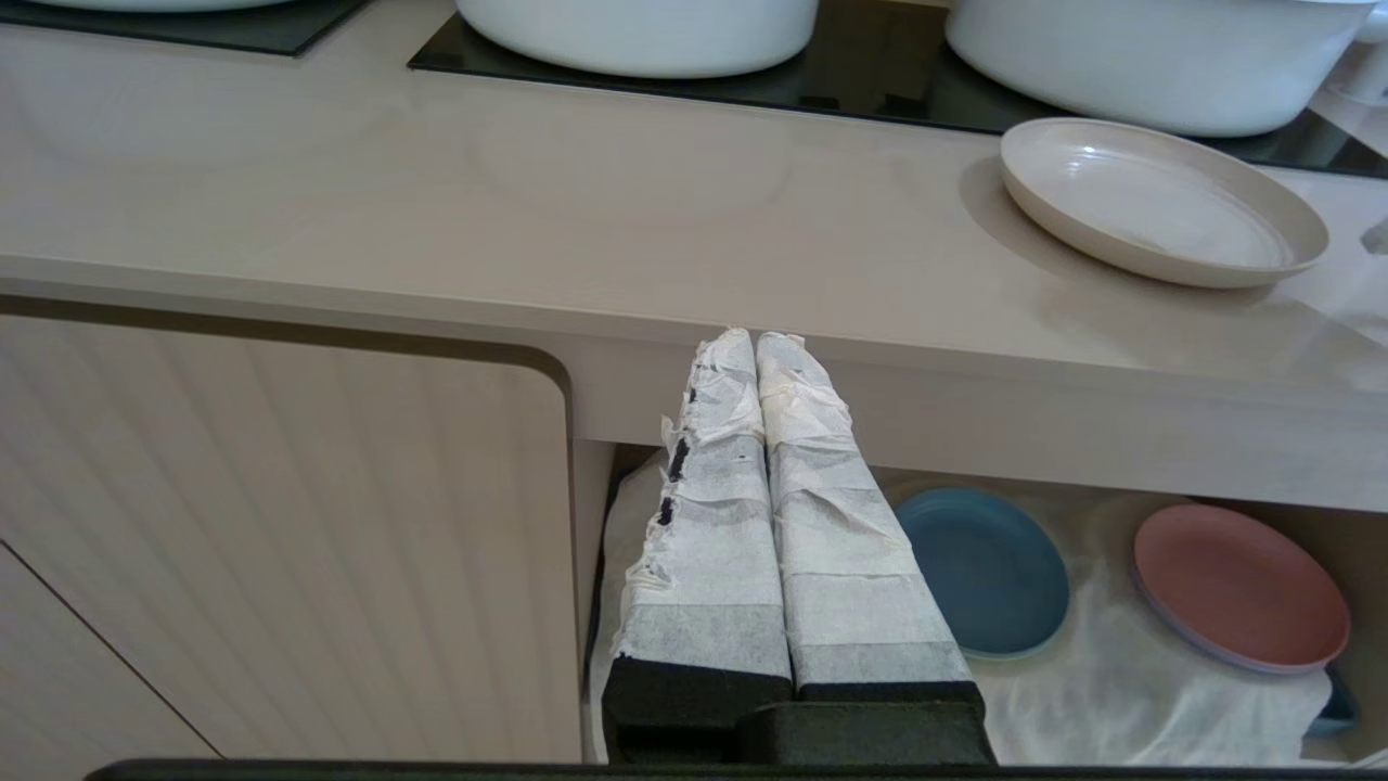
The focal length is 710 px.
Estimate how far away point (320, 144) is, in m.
0.432
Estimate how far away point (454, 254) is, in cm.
36.4
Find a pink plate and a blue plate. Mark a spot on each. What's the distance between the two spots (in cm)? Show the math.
Pink plate: at (1243, 585), depth: about 76.9 cm
Blue plate: at (981, 568), depth: about 77.3 cm
Gap in the image plane: about 28.8 cm
Depth gap = 77.3 - 76.9 = 0.4 cm
Total distance = sqrt(gap in the image plane^2 + depth gap^2) = sqrt(28.8^2 + 0.4^2) = 28.8 cm
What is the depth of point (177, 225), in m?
0.359
